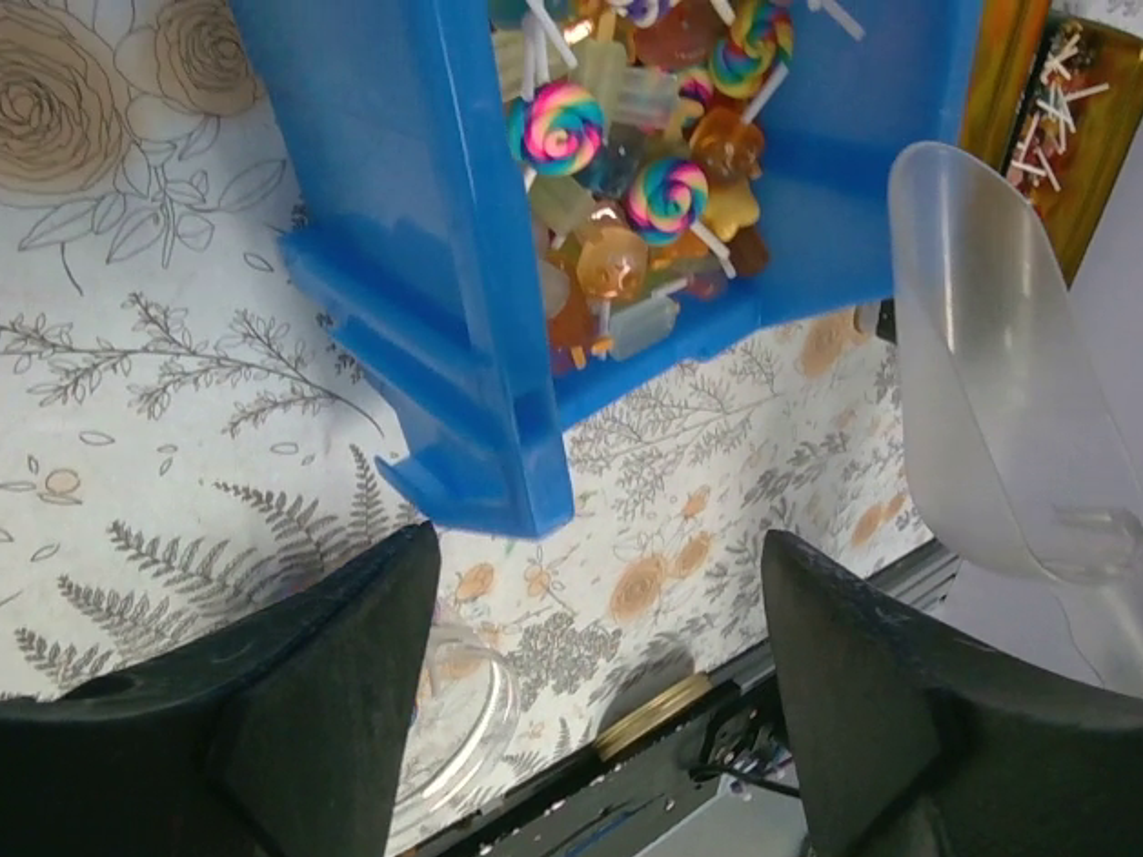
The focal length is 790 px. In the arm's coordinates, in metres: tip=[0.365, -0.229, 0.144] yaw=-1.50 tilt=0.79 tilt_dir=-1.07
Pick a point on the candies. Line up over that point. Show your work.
Candies: at (645, 186)
Where the gripper would land: (537, 501)
Gap right in the image ≈ 0.091 m
Gap up in the image ≈ 0.036 m
Image right, in the arm's axes = (cos(yaw), sin(yaw)) = (cos(-1.50), sin(-1.50)) = (0.071, -0.997)
Image up, in the arm's axes = (-sin(yaw), cos(yaw)) = (0.997, 0.071)
Move = gap right × image right + gap up × image up = 0.091 × (0.071, -0.997) + 0.036 × (0.997, 0.071) = (0.042, -0.088) m
New position = tip + move = (0.365, -0.229) + (0.042, -0.088) = (0.407, -0.317) m
Length of the move = √(0.042² + (-0.088)²) = 0.098 m
Lined up before the move (within 0.02 m)? 0.098 ≥ 0.02, so no
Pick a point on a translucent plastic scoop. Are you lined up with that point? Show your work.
Translucent plastic scoop: at (998, 364)
Where the gripper would land: (537, 501)
Gap right in the image ≈ 0.126 m
Gap up in the image ≈ 0.003 m
Image right, in the arm's axes = (cos(yaw), sin(yaw)) = (cos(-1.50), sin(-1.50)) = (0.071, -0.997)
Image up, in the arm's axes = (-sin(yaw), cos(yaw)) = (0.997, 0.071)
Move = gap right × image right + gap up × image up = 0.126 × (0.071, -0.997) + 0.003 × (0.997, 0.071) = (0.012, -0.125) m
New position = tip + move = (0.365, -0.229) + (0.012, -0.125) = (0.377, -0.354) m
Length of the move = √(0.012² + (-0.125)²) = 0.126 m
Lined up (within 0.02 m)? 0.126 ≥ 0.02, so no
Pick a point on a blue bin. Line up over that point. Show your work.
Blue bin: at (397, 219)
Where the gripper would land: (537, 501)
Gap right in the image ≈ 0.000 m
Gap up in the image ≈ 0.049 m
Image right, in the arm's axes = (cos(yaw), sin(yaw)) = (cos(-1.50), sin(-1.50)) = (0.071, -0.997)
Image up, in the arm's axes = (-sin(yaw), cos(yaw)) = (0.997, 0.071)
Move = gap right × image right + gap up × image up = 0.000 × (0.071, -0.997) + 0.049 × (0.997, 0.071) = (0.049, 0.003) m
New position = tip + move = (0.365, -0.229) + (0.049, 0.003) = (0.414, -0.226) m
Length of the move = √(0.049² + 0.003²) = 0.049 m
Lined up before the move (within 0.02 m)? 0.049 ≥ 0.02, so no
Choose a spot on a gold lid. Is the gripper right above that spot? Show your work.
Gold lid: at (652, 714)
Where the gripper would land: (537, 501)
Gap right in the image ≈ 0.147 m
Gap up in the image ≈ -0.284 m
Image right, in the arm's axes = (cos(yaw), sin(yaw)) = (cos(-1.50), sin(-1.50)) = (0.071, -0.997)
Image up, in the arm's axes = (-sin(yaw), cos(yaw)) = (0.997, 0.071)
Move = gap right × image right + gap up × image up = 0.147 × (0.071, -0.997) + (-0.284) × (0.997, 0.071) = (-0.273, -0.167) m
New position = tip + move = (0.365, -0.229) + (-0.273, -0.167) = (0.092, -0.396) m
Length of the move = √((-0.273)² + (-0.167)²) = 0.320 m
Lined up (within 0.02 m)? 0.320 ≥ 0.02, so no
